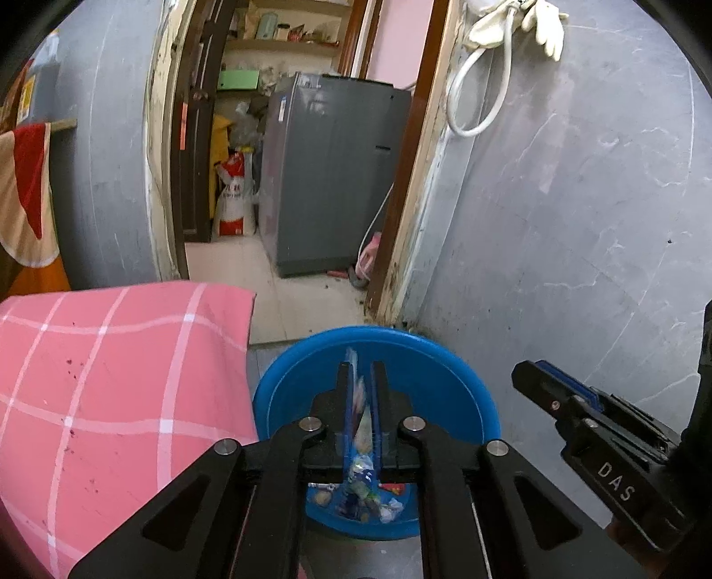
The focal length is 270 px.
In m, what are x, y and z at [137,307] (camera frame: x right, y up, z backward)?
(-0.216, -0.008, -0.204)

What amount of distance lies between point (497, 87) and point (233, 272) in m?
1.222

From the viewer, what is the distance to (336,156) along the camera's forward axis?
910 millimetres

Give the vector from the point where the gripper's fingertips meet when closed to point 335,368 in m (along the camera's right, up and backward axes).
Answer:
(-0.030, -0.060, -0.241)

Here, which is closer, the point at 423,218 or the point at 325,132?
the point at 423,218

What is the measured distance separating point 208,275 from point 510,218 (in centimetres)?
116.3

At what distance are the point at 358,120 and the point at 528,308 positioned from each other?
84.4cm

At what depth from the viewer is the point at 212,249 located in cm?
125.8

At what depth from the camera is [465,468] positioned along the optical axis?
0.061m

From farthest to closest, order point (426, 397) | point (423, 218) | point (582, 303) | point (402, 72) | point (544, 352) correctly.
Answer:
point (402, 72), point (423, 218), point (544, 352), point (582, 303), point (426, 397)

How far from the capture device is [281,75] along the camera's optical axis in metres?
1.207

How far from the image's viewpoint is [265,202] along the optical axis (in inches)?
45.84

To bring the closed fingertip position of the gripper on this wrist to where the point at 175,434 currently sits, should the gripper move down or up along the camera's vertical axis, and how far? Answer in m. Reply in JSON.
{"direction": "down", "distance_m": 0.043}

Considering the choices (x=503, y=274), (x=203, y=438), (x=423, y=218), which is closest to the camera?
(x=203, y=438)

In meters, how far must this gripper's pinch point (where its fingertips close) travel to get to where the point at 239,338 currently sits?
0.143

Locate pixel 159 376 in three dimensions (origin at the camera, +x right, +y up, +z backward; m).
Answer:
(-0.137, -0.053, -0.147)

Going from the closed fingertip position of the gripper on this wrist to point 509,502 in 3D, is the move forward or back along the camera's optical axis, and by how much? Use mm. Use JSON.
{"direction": "back", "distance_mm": 88}

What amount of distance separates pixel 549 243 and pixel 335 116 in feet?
2.617

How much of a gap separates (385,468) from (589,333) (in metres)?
0.583

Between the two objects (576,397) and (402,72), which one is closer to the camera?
(576,397)

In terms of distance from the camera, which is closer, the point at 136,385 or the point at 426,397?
the point at 136,385

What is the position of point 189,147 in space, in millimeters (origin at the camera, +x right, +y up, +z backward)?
(-813, 738, -983)

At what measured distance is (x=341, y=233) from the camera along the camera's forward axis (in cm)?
112.0

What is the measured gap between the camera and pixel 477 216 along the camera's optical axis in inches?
27.11

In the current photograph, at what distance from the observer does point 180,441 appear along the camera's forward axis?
11.6cm

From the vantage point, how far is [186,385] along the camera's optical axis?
148 mm

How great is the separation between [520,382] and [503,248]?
0.592 metres
